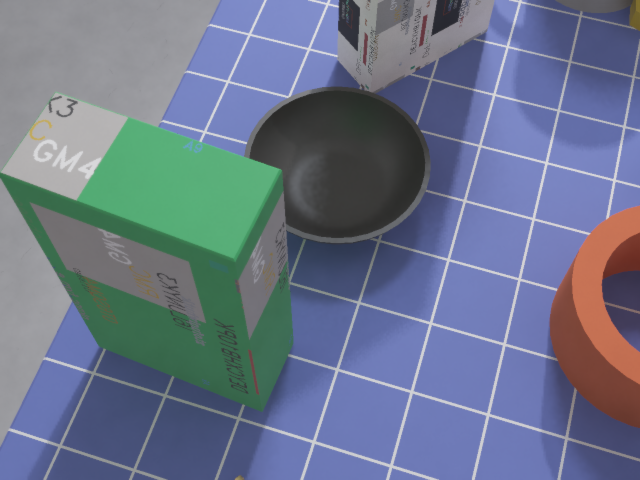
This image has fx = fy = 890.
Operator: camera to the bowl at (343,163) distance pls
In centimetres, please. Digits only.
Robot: 51.6
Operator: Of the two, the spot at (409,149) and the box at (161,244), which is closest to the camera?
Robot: box at (161,244)
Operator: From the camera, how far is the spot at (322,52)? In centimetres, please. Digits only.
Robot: 56.1
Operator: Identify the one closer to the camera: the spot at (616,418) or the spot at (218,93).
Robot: spot at (616,418)
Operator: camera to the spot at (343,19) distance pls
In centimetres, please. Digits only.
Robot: 51.9
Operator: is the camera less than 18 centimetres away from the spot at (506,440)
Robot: No.
